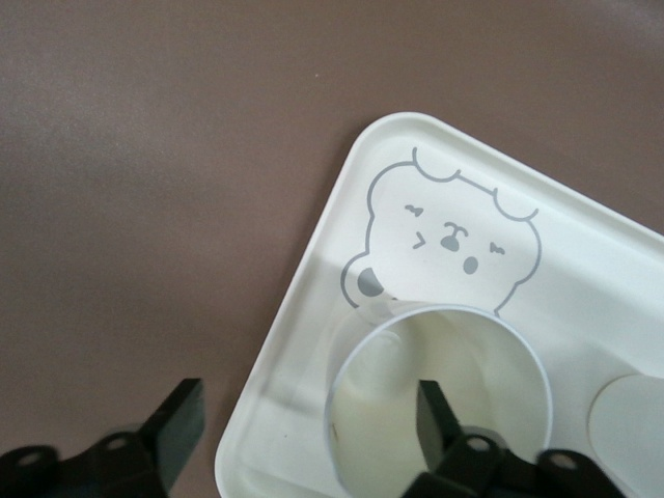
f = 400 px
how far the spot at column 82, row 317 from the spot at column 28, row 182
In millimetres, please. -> 70 millimetres
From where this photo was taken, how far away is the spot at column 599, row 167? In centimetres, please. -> 22.5 centimetres
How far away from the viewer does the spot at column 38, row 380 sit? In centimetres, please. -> 19.2 centimetres
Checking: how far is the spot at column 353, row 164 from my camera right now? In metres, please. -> 0.202 metres
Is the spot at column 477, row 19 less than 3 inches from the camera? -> no
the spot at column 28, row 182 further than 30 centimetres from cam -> no
